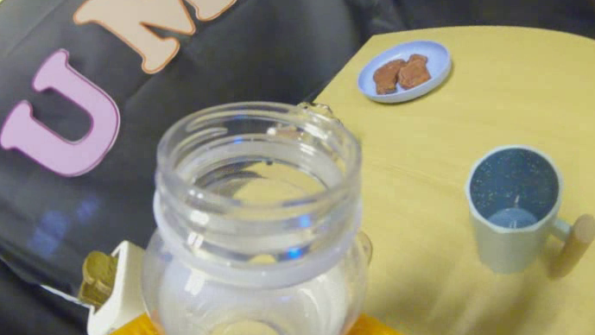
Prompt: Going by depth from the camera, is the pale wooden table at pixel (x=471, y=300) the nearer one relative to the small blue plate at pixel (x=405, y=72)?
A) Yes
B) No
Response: A)

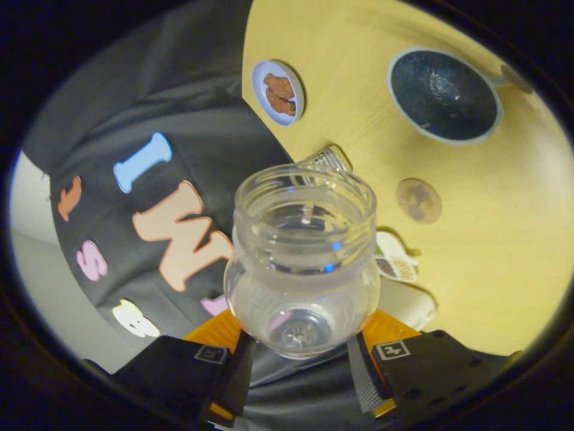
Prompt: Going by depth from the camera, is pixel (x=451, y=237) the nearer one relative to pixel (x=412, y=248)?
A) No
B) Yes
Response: B)

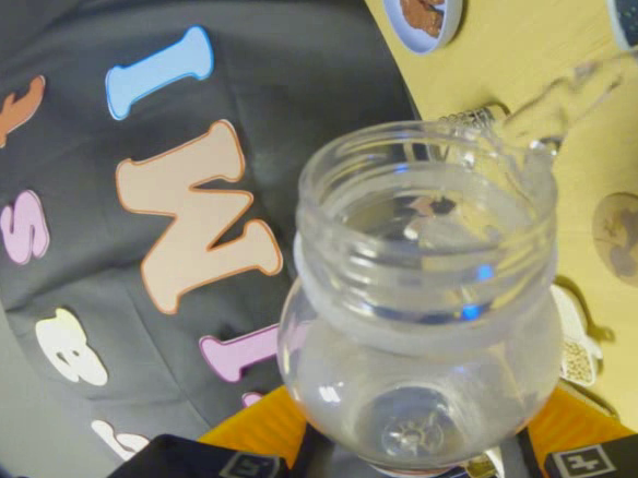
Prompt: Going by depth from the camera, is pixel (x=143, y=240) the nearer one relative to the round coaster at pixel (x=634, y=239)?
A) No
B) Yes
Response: A)

